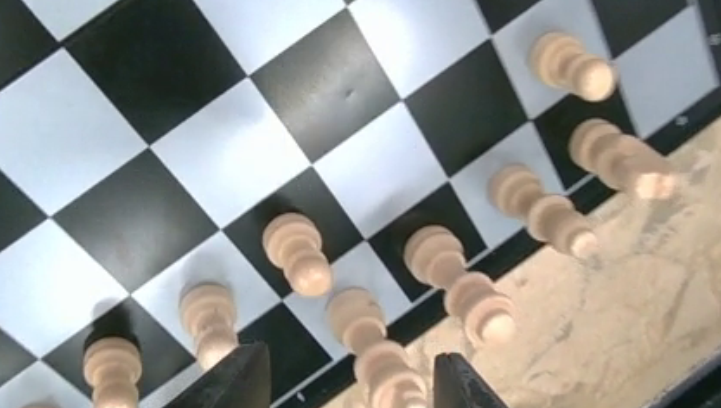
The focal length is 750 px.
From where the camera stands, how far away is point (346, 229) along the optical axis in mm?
227

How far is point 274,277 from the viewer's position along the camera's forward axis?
0.744 feet

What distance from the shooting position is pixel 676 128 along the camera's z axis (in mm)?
254

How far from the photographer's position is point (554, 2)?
21.8 cm

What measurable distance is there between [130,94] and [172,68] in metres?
0.012

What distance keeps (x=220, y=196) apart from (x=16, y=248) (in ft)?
0.178

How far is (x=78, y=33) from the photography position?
0.181 meters

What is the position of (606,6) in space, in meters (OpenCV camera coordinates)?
(0.074, -0.059, 0.224)

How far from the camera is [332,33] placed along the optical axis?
201 mm

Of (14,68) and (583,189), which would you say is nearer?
(14,68)

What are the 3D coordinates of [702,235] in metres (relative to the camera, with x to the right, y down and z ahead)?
(0.142, 0.013, 0.304)

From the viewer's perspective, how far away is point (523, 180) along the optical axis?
23.0cm

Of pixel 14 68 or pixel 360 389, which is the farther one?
pixel 360 389

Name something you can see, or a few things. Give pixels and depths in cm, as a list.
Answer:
- board [166, 78]: 19.2 cm

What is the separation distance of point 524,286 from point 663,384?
10.8 cm

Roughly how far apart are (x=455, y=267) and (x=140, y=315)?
0.306 feet

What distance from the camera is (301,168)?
214 mm

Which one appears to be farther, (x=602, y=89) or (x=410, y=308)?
(x=410, y=308)
